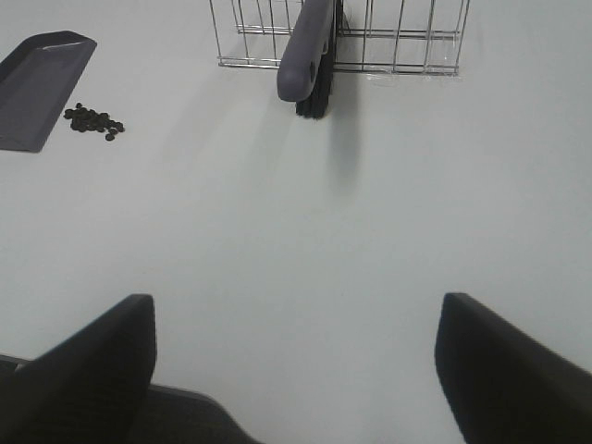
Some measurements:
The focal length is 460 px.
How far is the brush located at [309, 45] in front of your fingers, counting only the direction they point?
28.8 centimetres.
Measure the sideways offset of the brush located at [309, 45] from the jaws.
1.6 centimetres to the right.
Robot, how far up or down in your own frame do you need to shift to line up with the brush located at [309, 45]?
6.0 centimetres up.
